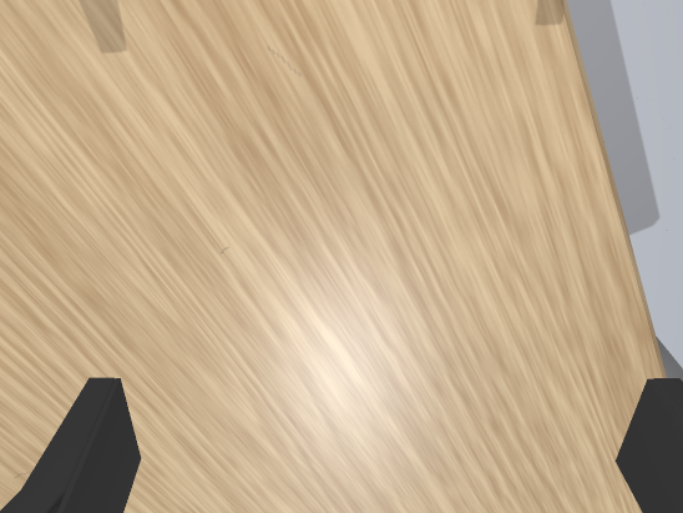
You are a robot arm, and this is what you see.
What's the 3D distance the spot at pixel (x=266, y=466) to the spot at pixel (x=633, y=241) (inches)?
43.7in

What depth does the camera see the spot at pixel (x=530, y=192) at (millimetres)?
158mm

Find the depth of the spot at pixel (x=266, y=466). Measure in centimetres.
21.8cm

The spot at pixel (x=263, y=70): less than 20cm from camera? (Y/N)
Y

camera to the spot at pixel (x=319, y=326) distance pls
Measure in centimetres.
18.0cm

